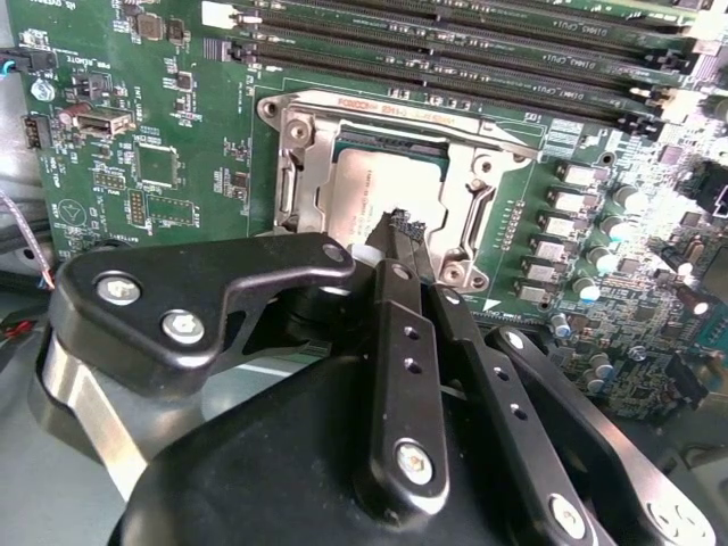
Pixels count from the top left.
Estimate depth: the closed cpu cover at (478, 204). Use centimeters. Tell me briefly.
17.3 cm or so.
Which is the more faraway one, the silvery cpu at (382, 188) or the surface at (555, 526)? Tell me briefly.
The silvery cpu at (382, 188), by depth.
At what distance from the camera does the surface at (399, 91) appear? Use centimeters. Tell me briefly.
Roughly 15.9 cm.
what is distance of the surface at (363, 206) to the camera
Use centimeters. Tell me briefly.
I'd say 17.3 cm.
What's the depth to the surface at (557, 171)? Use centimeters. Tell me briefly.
That's 16.9 cm.
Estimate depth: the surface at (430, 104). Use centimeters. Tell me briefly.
Somewhere near 16.0 cm.
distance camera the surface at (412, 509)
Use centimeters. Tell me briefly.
Estimated at 5.8 cm.
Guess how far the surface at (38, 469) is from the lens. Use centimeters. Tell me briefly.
The depth is 16.1 cm.
